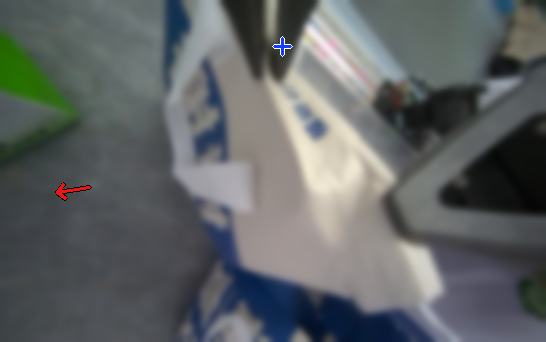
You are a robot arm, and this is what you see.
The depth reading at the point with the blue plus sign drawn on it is 7 centimetres.
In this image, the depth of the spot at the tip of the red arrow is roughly 26 centimetres.
